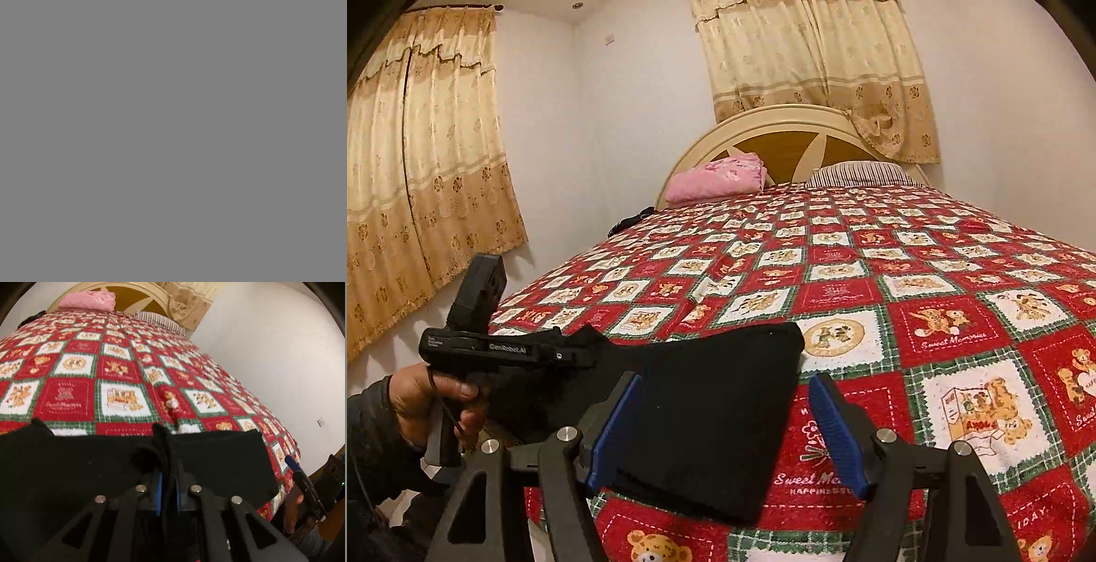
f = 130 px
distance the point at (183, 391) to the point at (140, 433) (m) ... 0.163
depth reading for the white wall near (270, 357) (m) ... 1.074
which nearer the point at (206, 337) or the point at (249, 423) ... point at (249, 423)
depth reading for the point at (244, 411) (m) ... 0.340
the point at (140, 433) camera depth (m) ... 0.164
